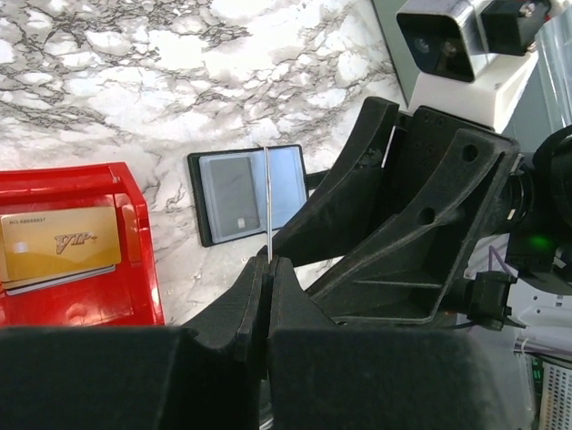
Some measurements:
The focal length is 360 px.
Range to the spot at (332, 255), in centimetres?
22.7 centimetres
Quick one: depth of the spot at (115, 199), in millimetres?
335 millimetres
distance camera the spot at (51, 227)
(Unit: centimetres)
30.6 centimetres
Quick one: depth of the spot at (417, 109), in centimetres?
19.5 centimetres
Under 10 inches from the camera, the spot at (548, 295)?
No
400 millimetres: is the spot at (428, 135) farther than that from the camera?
No
